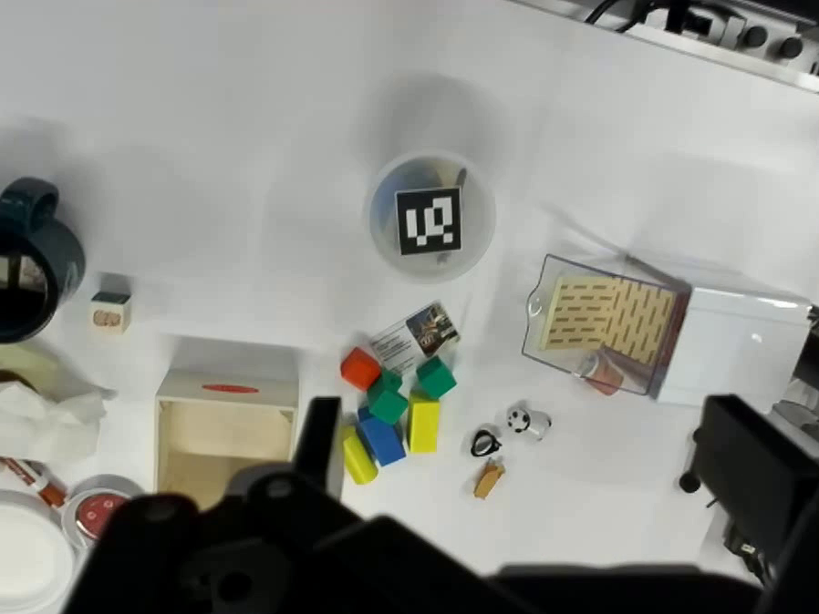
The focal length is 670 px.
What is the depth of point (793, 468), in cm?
12.6
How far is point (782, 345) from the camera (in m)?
0.59
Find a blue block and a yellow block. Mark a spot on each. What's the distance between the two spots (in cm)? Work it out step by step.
Blue block: at (378, 434), depth ≈ 69.6 cm
Yellow block: at (423, 406), depth ≈ 69.2 cm
Gap in the image plane ≈ 5.5 cm
Depth gap = 69.6 − 69.2 = 0.4 cm
Distance = √(gap in the image plane² + depth gap²) = √(5.5² + 0.4²) = 5.5 cm
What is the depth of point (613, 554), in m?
0.84
